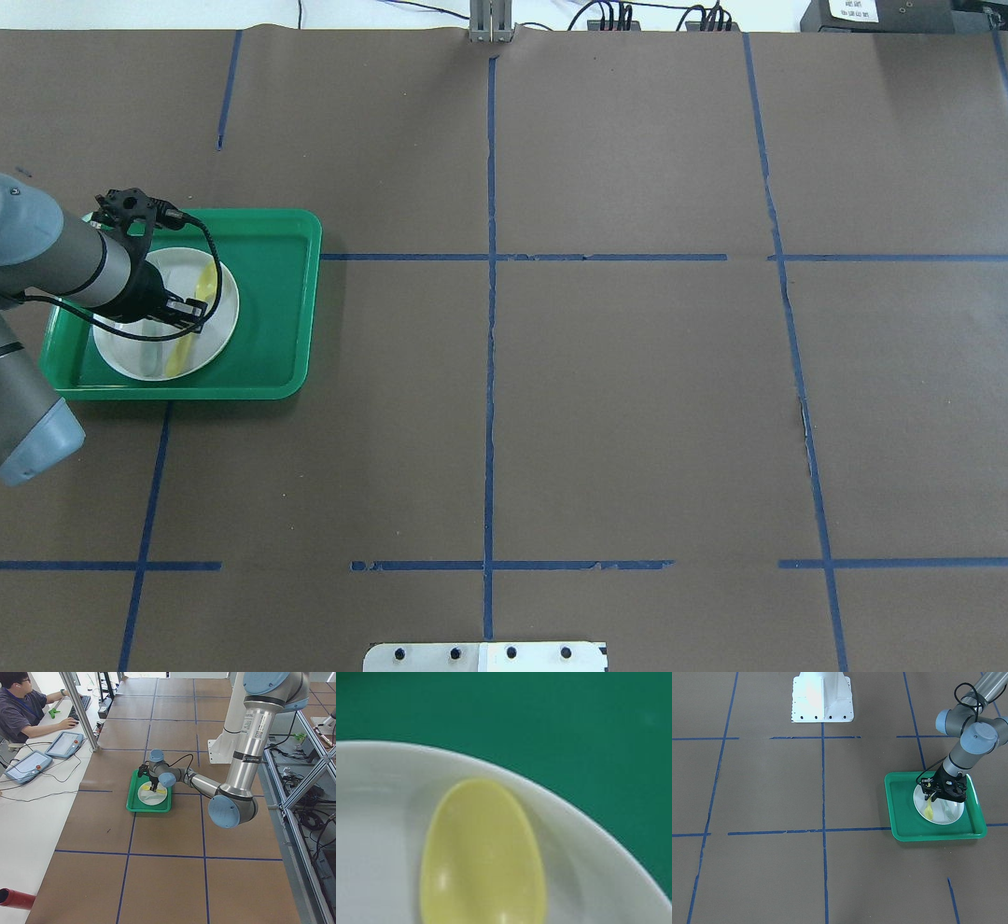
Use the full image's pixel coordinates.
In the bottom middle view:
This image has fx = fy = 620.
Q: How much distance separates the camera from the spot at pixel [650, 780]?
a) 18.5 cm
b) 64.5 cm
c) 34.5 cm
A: a
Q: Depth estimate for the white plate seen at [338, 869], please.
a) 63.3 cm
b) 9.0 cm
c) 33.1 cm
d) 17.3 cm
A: d
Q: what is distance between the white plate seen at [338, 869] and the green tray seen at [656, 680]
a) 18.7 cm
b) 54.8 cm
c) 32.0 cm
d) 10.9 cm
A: d
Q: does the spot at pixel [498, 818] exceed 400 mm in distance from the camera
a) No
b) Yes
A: a
